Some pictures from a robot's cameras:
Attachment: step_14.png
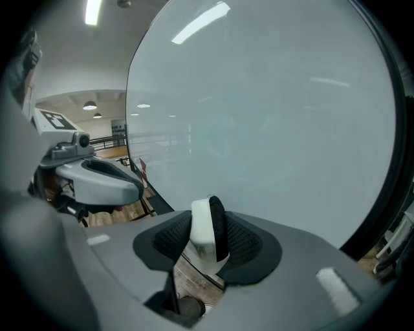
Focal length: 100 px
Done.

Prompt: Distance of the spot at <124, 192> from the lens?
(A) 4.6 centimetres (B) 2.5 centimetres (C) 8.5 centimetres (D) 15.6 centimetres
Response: (C) 8.5 centimetres

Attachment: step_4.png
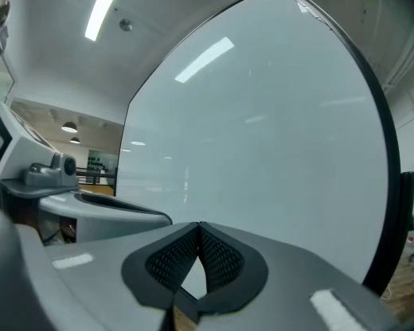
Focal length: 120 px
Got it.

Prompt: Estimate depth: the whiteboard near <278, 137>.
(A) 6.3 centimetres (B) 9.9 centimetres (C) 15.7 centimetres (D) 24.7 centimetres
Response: (C) 15.7 centimetres

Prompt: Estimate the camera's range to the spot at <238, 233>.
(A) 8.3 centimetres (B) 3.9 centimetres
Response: (A) 8.3 centimetres

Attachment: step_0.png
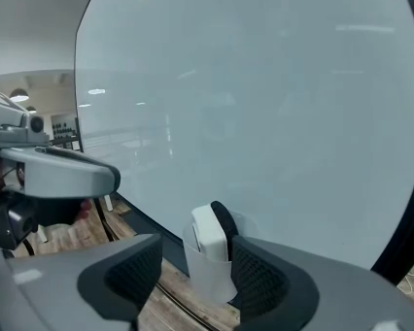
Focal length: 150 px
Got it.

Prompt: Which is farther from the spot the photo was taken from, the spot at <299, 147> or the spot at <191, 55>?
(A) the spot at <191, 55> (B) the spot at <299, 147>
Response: (A) the spot at <191, 55>

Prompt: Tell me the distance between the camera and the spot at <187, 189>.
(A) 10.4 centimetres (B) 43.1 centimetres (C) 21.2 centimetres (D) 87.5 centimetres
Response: (C) 21.2 centimetres

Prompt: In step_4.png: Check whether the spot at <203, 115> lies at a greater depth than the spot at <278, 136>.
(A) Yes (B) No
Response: (A) Yes

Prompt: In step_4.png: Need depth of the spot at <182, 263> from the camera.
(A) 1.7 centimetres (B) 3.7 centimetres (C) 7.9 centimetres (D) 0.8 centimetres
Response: (C) 7.9 centimetres

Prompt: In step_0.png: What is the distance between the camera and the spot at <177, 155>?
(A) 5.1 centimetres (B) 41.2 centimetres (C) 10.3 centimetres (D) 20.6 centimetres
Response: (D) 20.6 centimetres

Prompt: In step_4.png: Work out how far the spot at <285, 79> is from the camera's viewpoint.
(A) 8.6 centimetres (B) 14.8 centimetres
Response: (B) 14.8 centimetres

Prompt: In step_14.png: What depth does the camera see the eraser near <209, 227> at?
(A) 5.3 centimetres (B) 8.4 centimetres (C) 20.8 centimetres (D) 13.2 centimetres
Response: (B) 8.4 centimetres

